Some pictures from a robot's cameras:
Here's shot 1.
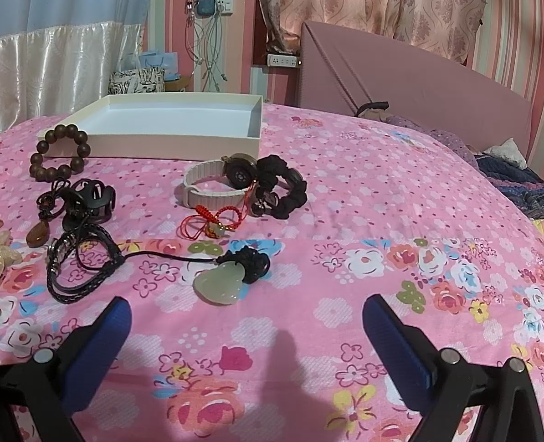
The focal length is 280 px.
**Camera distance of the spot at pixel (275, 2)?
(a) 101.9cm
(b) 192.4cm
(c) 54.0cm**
a

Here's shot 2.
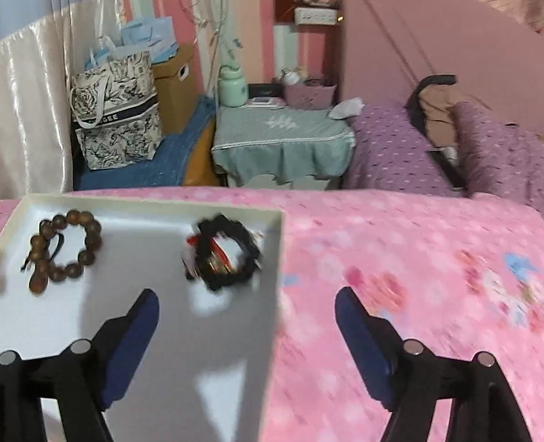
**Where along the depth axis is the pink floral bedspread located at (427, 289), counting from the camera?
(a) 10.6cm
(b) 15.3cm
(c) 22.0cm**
c

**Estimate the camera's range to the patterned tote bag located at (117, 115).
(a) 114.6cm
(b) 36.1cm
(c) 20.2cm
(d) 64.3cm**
d

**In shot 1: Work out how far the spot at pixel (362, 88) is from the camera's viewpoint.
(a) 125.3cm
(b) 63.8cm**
a

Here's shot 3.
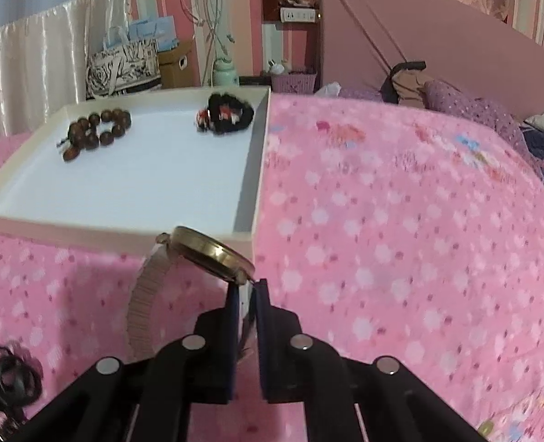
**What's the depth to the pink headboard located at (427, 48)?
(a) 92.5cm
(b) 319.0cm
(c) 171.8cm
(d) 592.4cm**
a

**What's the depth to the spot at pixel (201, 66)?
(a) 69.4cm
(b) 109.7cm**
b

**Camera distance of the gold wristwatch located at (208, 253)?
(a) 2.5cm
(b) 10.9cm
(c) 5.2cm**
b

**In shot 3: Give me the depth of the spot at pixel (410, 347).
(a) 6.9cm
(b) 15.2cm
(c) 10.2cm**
b

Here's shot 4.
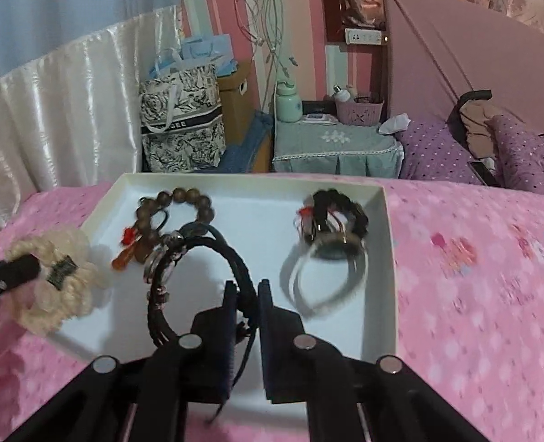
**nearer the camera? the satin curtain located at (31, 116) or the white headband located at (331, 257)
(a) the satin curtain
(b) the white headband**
b

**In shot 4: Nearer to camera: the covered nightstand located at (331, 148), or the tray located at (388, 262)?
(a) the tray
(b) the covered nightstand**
a

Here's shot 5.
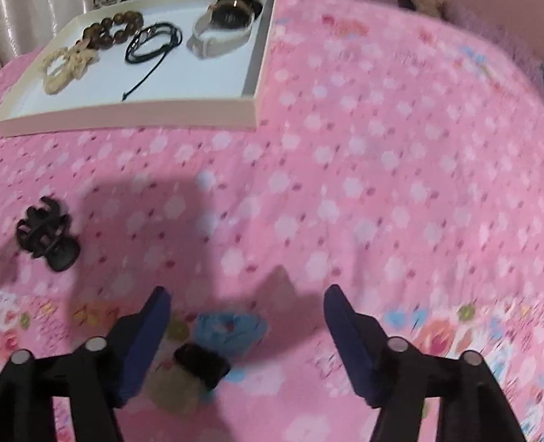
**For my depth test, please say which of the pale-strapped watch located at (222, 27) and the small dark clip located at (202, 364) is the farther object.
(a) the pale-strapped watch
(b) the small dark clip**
a

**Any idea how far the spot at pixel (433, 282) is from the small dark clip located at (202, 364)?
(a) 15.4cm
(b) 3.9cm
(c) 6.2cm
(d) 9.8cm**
a

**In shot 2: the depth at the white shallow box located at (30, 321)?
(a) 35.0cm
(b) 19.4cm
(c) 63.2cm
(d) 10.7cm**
b

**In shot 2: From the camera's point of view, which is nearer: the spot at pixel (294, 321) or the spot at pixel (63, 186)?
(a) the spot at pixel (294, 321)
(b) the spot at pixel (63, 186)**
a

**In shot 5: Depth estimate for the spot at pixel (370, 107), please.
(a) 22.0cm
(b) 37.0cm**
a

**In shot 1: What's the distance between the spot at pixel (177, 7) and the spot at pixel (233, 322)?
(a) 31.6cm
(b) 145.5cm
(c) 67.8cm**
b

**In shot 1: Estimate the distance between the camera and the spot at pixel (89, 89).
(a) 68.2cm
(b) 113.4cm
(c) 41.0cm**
a

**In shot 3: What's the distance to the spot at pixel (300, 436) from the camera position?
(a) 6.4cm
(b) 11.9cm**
b

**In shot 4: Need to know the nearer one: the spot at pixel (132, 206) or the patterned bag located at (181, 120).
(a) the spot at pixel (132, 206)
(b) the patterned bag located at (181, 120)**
a

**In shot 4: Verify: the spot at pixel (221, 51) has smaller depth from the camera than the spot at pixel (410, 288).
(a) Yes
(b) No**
b

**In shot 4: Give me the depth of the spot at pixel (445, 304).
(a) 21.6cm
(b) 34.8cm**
a

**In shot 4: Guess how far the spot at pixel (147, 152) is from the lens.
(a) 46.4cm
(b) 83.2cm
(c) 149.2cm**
b

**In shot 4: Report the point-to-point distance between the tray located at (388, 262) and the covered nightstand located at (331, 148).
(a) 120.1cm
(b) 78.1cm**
b

